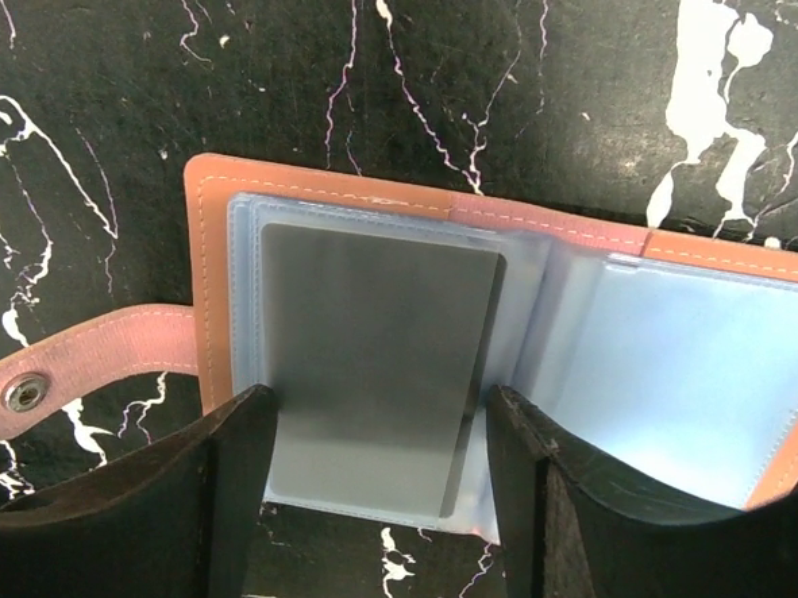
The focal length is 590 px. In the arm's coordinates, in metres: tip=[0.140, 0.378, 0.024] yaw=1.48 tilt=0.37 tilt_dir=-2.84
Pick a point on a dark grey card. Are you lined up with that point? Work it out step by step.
Dark grey card: at (380, 303)
Going straight down, the gripper lands at: (376, 399)
Offset right in the picture ≈ 0.002 m
Offset up in the picture ≈ 0.027 m
Picture right, in the arm's axes = (cos(yaw), sin(yaw)) = (cos(1.48), sin(1.48)) = (0.091, 0.996)
Picture up, in the arm's axes = (-sin(yaw), cos(yaw)) = (-0.996, 0.091)
Move = offset right × picture right + offset up × picture up = 0.002 × (0.091, 0.996) + 0.027 × (-0.996, 0.091) = (-0.027, 0.004) m
Target = tip + move = (0.140, 0.378) + (-0.027, 0.004) = (0.113, 0.382) m
Length of the move = √((-0.027)² + 0.004²) = 0.027 m
Lined up (within 0.02 m)? 0.027 ≥ 0.02, so no
